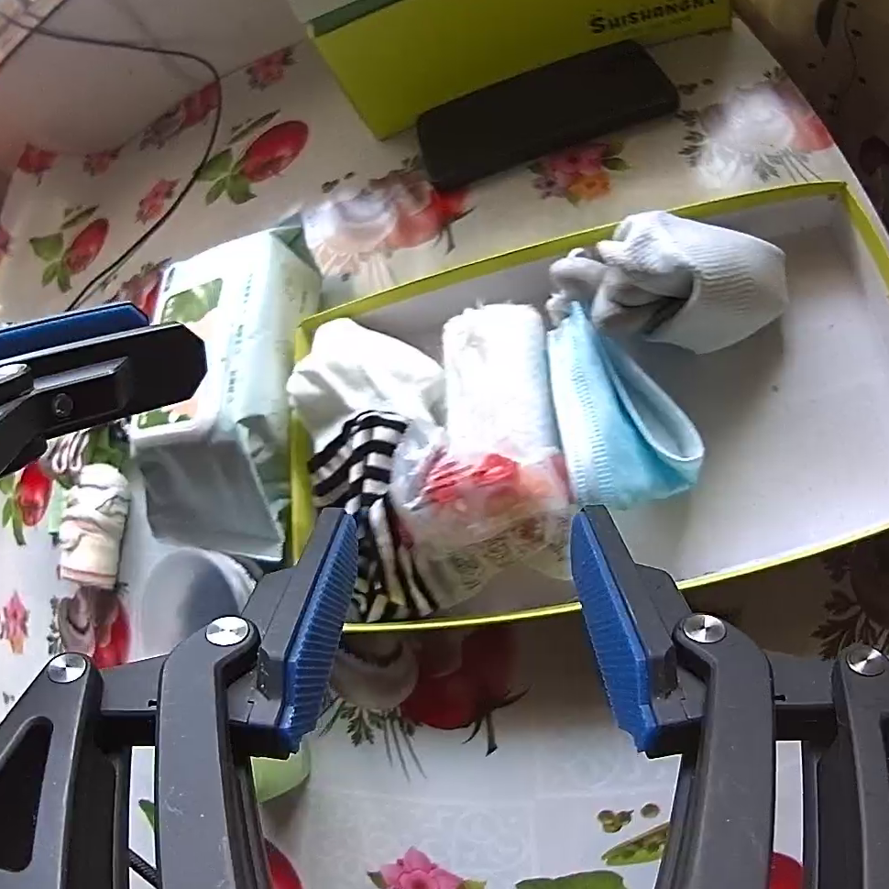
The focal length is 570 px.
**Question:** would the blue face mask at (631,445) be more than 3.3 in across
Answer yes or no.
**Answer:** No

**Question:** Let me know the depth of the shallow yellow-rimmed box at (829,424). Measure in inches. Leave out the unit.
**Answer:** 8.0

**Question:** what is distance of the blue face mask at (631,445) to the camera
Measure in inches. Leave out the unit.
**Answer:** 7.9

